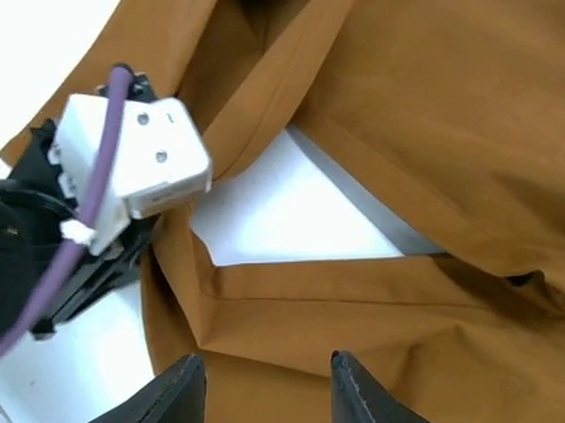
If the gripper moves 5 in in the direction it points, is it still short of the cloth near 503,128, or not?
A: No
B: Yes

B

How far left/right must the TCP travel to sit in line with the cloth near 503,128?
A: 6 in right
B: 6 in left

A

